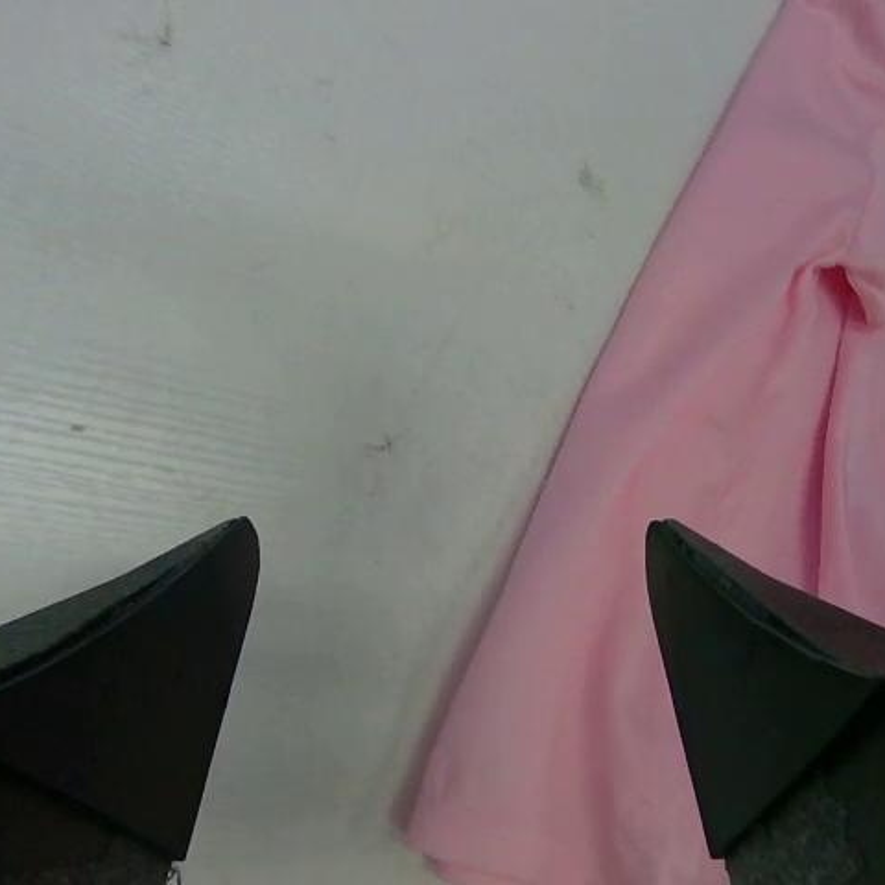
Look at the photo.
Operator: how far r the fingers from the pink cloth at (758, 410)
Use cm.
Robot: Approx. 28.9 cm
